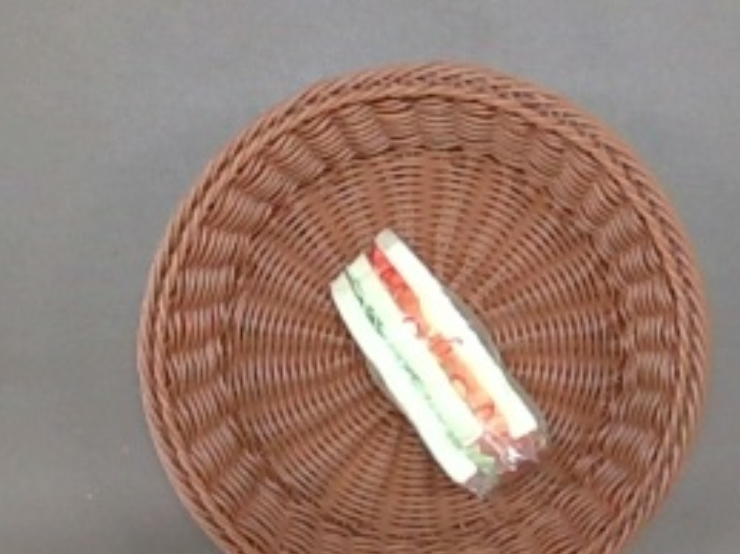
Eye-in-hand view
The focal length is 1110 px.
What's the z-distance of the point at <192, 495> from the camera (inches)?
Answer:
22.7 in
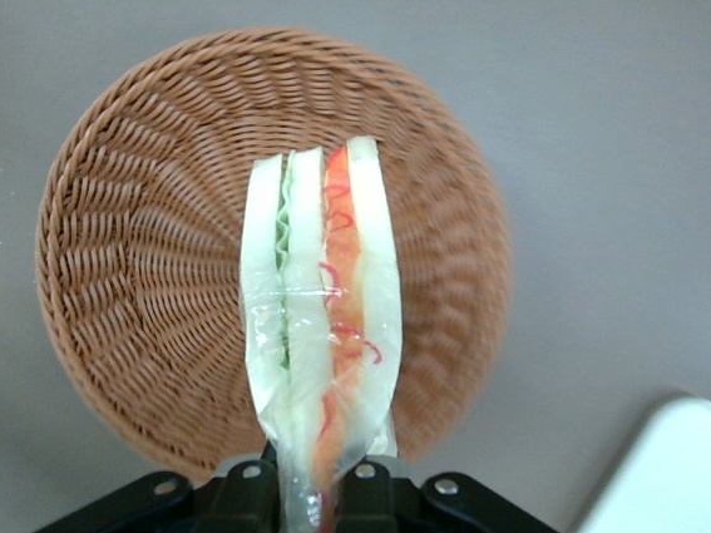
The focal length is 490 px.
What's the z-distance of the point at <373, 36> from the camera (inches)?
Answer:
12.9 in
